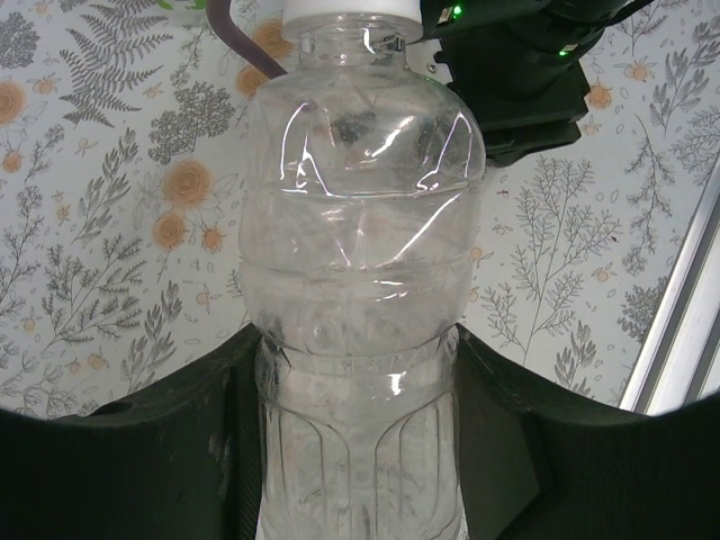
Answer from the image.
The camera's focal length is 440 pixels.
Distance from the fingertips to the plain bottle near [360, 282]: 5.2 centimeters.
